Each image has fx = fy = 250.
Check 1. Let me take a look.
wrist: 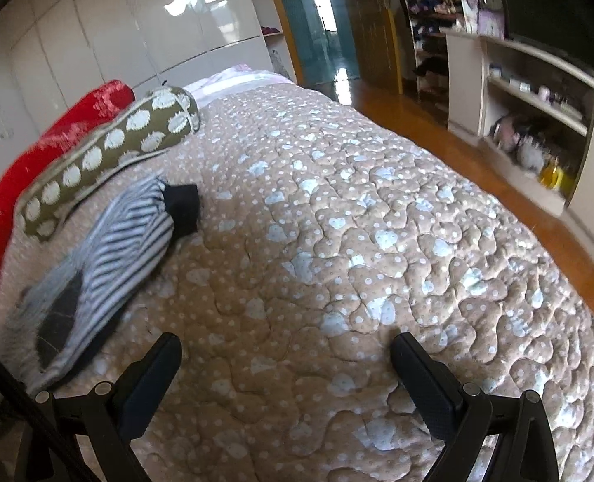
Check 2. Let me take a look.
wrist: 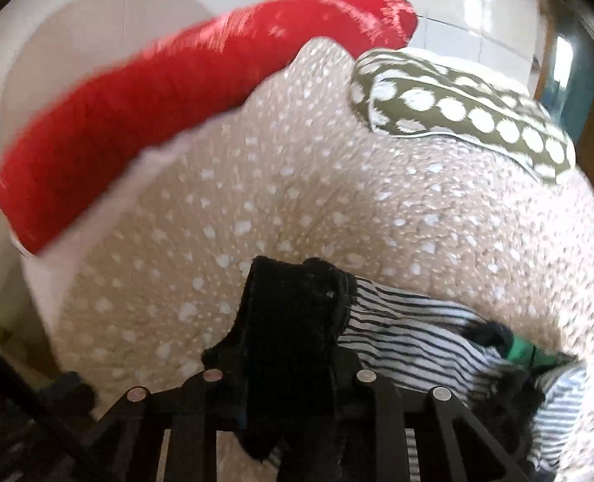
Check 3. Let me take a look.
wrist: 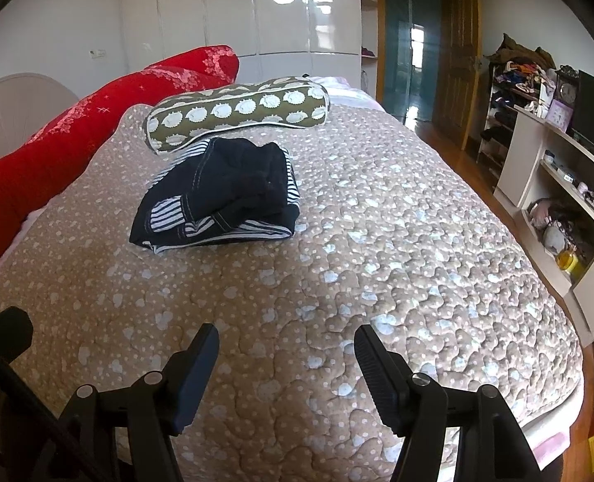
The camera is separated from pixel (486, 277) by 7.8 inches.
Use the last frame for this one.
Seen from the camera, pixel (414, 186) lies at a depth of 12.0 inches.
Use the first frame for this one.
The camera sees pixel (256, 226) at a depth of 6.2 inches.
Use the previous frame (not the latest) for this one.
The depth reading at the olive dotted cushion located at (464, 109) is 10.0 inches.
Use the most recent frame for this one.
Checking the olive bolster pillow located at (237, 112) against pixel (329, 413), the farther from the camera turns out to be the olive bolster pillow located at (237, 112).
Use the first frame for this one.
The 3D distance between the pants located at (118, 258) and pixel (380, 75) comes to 107.0 inches.
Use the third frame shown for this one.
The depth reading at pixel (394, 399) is 2.5 inches.
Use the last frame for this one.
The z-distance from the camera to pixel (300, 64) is 67.7 inches.
